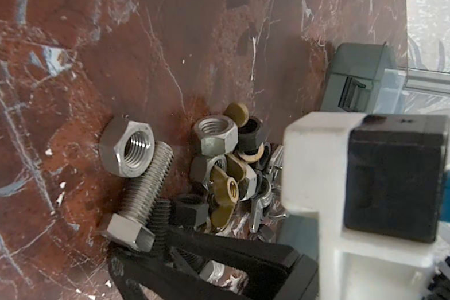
**To tow the large silver hex nut at (115, 151) further from the centre of the photo, which side of it should the rope be tied to, right or left?**
left

**Would a block dropped immediately to the image-right of the black nut at (187, 206) crowd the space between the black nut at (187, 206) and the large silver hex nut at (115, 151)?**
no

**Which of the black nut at (187, 206) or the large silver hex nut at (115, 151) has the larger y coordinate if y increases downward in the image?**
the black nut

